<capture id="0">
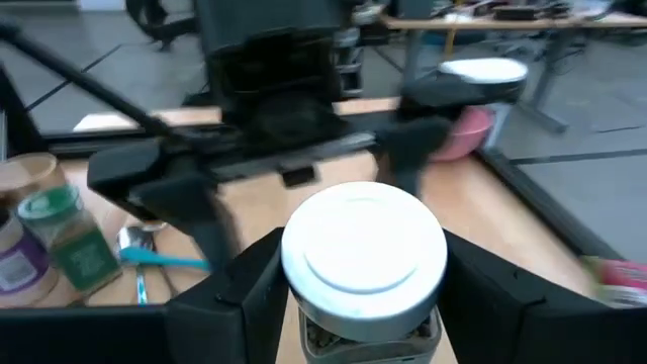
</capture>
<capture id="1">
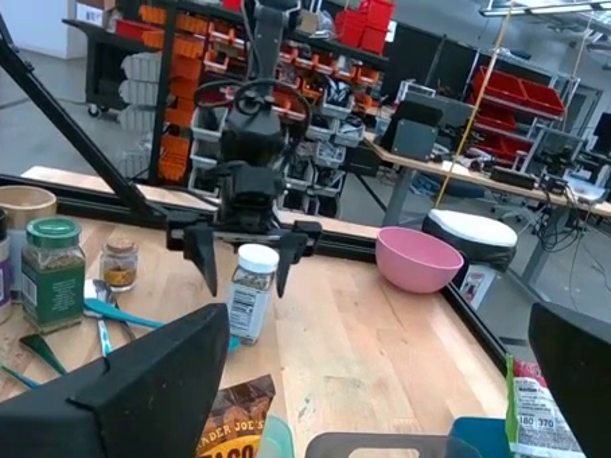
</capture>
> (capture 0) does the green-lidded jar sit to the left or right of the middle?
left
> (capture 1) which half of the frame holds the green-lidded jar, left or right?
left
